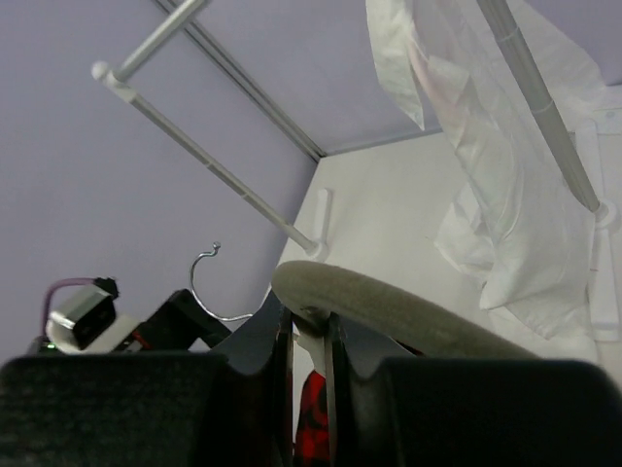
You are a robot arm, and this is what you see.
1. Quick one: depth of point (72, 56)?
27.2 in
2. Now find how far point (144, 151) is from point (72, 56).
7.9 in
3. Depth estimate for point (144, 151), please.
31.0 in
